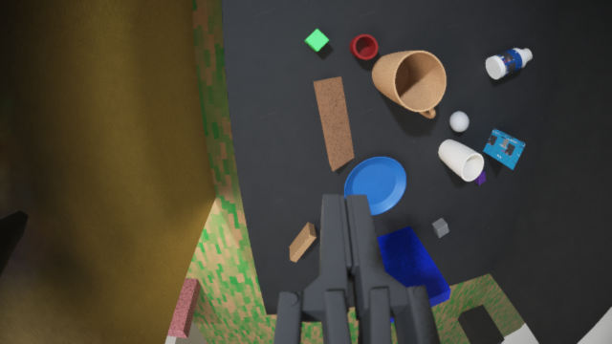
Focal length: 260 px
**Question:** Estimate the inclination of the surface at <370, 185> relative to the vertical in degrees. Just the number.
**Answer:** 90

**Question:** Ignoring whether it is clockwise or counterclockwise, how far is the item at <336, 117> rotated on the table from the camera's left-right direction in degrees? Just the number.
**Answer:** 78

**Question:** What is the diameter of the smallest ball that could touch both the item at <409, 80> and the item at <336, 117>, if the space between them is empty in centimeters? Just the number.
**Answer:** 5.7

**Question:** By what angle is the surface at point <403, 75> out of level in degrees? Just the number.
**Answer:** 2

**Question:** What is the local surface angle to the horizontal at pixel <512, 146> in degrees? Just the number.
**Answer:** 90

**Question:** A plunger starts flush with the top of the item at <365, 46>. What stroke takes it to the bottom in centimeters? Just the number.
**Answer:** 2.7

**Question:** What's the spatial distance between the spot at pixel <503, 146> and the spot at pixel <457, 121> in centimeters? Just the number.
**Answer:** 15.1

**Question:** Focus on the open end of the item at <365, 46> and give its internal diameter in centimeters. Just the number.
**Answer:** 3.5

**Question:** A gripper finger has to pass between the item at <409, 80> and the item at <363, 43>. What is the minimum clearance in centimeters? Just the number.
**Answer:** 1.4

